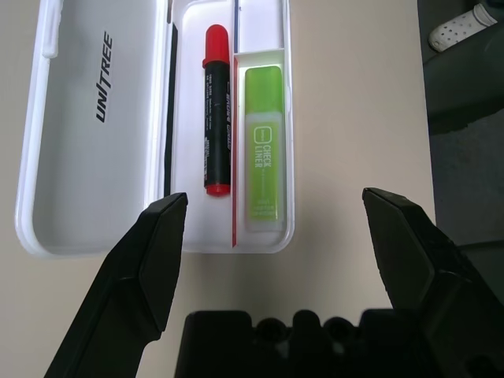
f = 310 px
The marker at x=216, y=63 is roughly 0.016 metres across.
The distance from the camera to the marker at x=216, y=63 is 0.214 metres.
